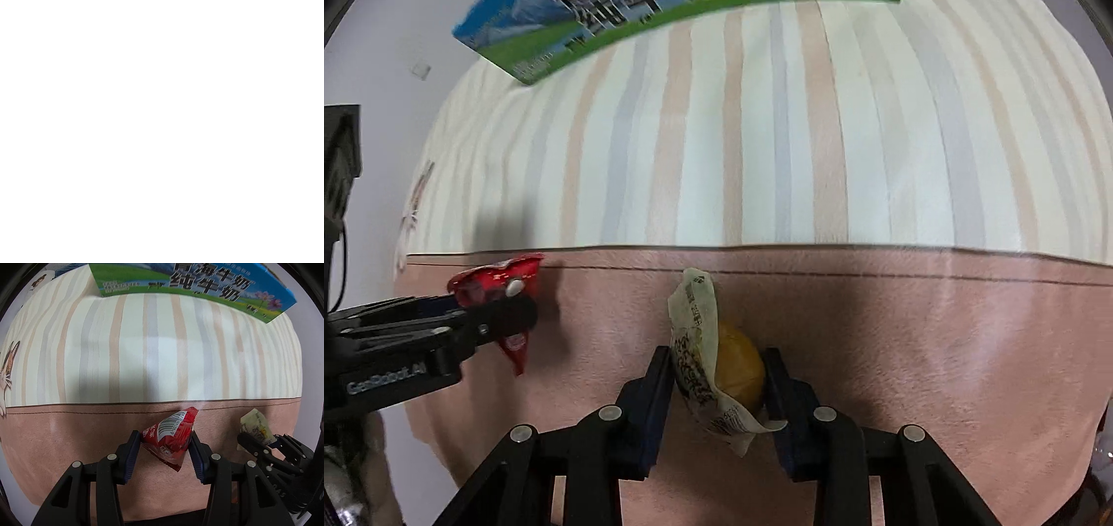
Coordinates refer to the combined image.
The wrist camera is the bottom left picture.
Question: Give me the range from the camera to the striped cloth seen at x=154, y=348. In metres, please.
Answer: About 0.132 metres from the camera.

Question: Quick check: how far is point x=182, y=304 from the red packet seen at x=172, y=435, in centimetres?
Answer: ~16.6 centimetres

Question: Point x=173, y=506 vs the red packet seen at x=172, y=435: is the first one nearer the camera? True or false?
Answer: false

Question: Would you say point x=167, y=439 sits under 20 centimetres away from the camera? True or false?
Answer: true

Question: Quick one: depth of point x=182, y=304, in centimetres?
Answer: Estimated at 13.4 centimetres.

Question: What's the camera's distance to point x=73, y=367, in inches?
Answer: That's 4.8 inches.

